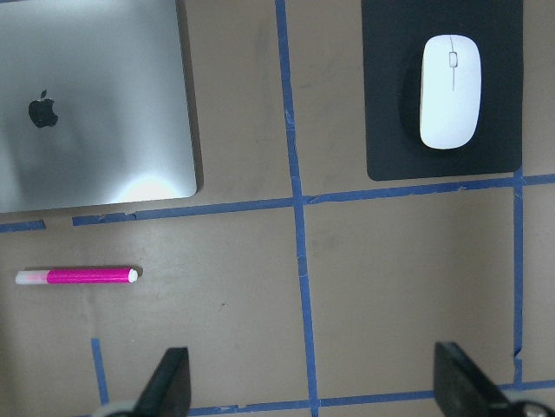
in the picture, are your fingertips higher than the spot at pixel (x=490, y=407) Yes.
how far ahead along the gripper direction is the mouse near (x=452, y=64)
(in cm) Approximately 25.5 centimeters.
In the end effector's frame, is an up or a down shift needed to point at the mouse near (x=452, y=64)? Go up.
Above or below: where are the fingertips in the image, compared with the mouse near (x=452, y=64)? In the image, the fingertips are below the mouse near (x=452, y=64).
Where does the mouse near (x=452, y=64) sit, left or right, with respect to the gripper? I'm going with right.
